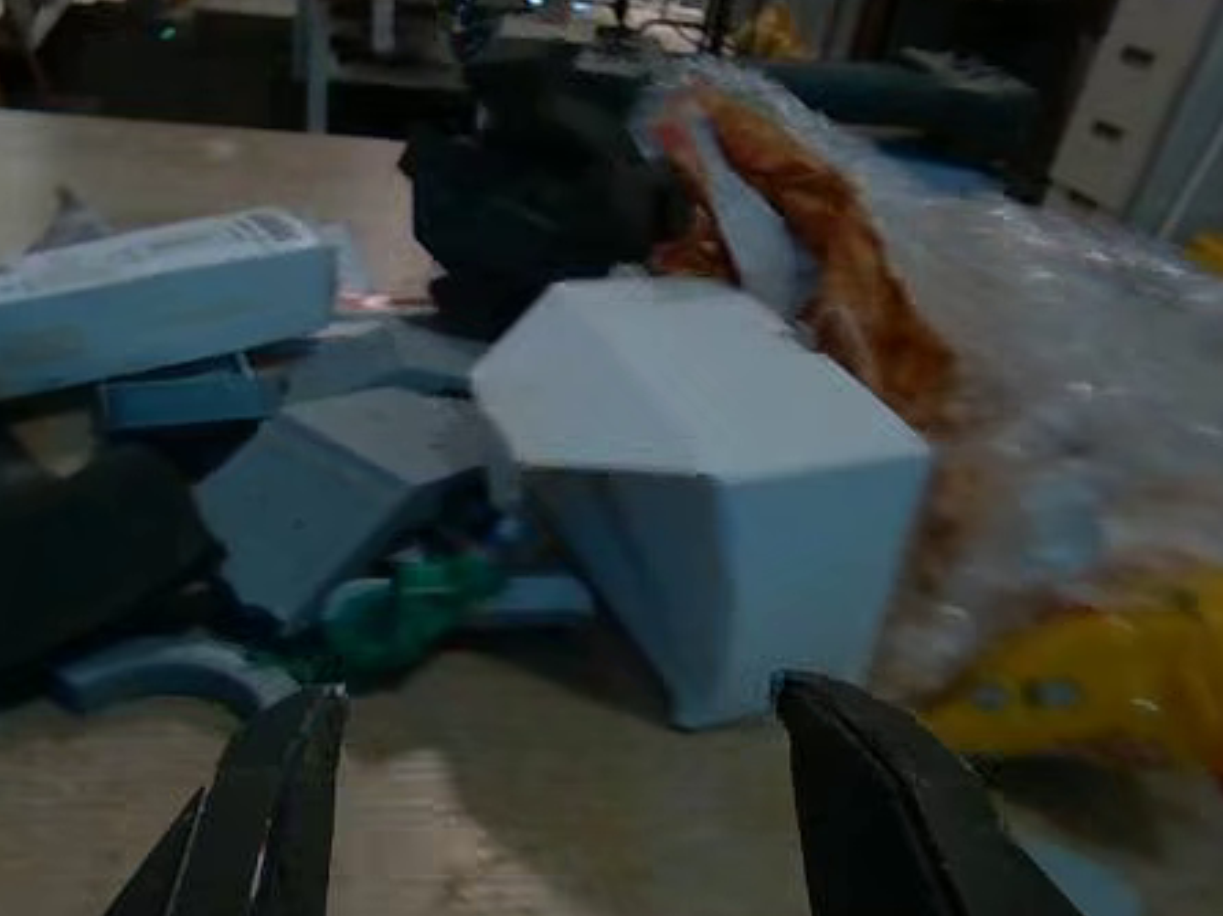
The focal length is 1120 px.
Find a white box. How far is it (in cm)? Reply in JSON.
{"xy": [725, 478], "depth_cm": 19.5}
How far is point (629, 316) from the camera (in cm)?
24.9
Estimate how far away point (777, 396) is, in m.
0.219
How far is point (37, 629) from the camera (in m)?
0.218
